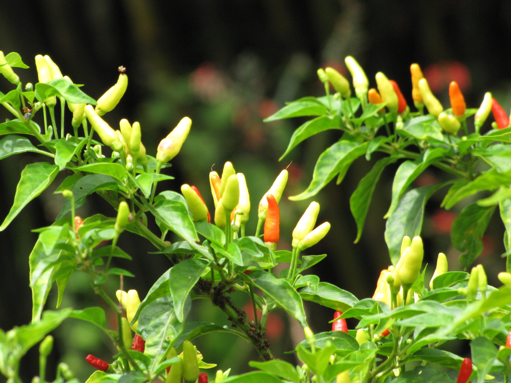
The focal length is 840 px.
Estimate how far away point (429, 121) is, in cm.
52.2
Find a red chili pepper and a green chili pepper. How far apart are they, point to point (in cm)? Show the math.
Red chili pepper: pixel (272, 220), depth ~ 42.6 cm
Green chili pepper: pixel (112, 95), depth ~ 41.8 cm
Offset across the image ~ 10.2 cm
Depth offset = 42.6 - 41.8 = 0.8 cm
Total distance = sqrt(offset across the image**2 + depth offset**2) = sqrt(10.2**2 + 0.8**2) = 10.2 cm
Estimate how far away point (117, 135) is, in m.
0.394
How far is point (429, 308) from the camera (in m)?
0.341
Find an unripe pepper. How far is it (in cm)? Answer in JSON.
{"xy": [243, 200], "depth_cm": 42.1}
